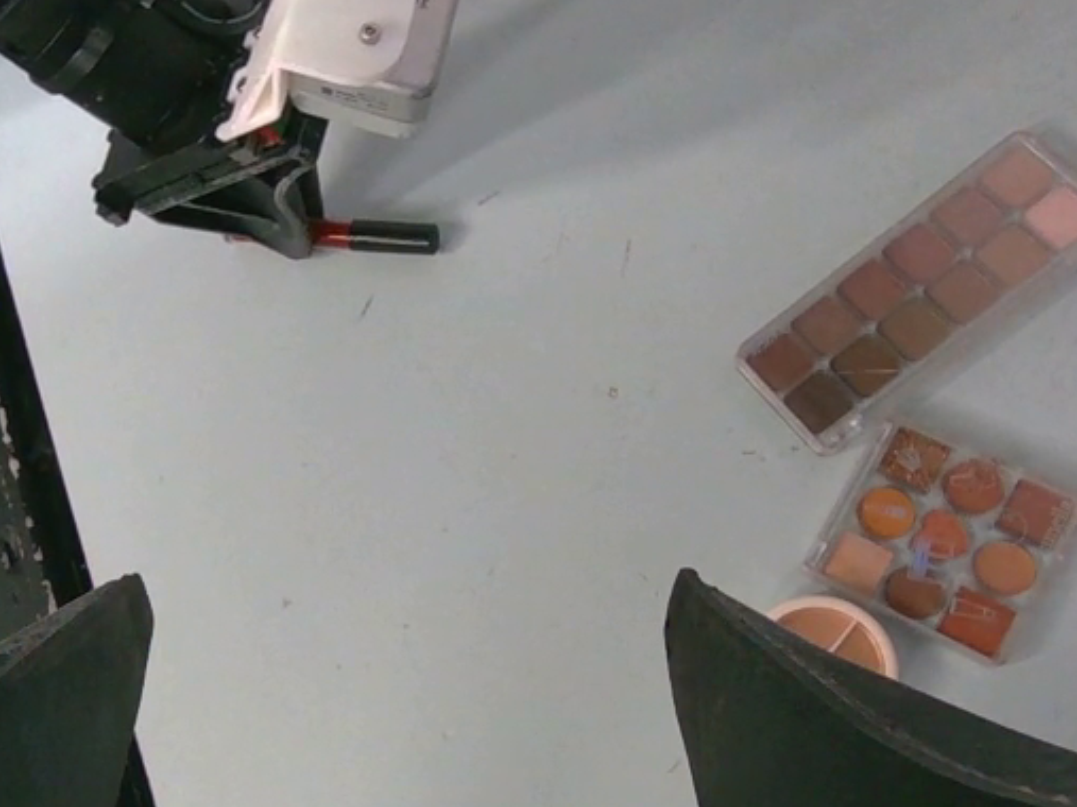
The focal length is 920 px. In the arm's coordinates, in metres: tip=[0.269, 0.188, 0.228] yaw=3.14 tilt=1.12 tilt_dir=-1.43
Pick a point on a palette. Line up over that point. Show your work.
Palette: pixel (1010, 230)
Where the gripper would land: (570, 653)
Gap right in the picture: about 0.166 m
Gap up in the picture: about 0.149 m
Picture right, in the arm's axes = (cos(yaw), sin(yaw)) = (cos(3.14), sin(3.14)) = (-1.000, 0.002)
Picture up, in the arm's axes = (-sin(yaw), cos(yaw)) = (-0.002, -1.000)
Move = gap right * picture right + gap up * picture up = 0.166 * (-1.000, 0.002) + 0.149 * (-0.002, -1.000) = (-0.166, -0.149) m
Target = tip + move = (0.269, 0.188) + (-0.166, -0.149) = (0.103, 0.039) m
Distance to move = sqrt((-0.166)^2 + (-0.149)^2) = 0.223 m
Lined up before the move (within 0.02 m)? 0.223 >= 0.02, so no
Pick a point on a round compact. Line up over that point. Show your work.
Round compact: pixel (827, 612)
Where the gripper would land: (570, 653)
Gap right in the picture: about 0.090 m
Gap up in the picture: about 0.012 m
Picture right, in the arm's axes = (cos(yaw), sin(yaw)) = (cos(3.14), sin(3.14)) = (-1.000, 0.002)
Picture up, in the arm's axes = (-sin(yaw), cos(yaw)) = (-0.002, -1.000)
Move = gap right * picture right + gap up * picture up = 0.090 * (-1.000, 0.002) + 0.012 * (-0.002, -1.000) = (-0.090, -0.012) m
Target = tip + move = (0.269, 0.188) + (-0.090, -0.012) = (0.179, 0.176) m
Distance to move = sqrt((-0.090)^2 + (-0.012)^2) = 0.091 m
Lined up before the move (within 0.02 m)? 0.091 >= 0.02, so no
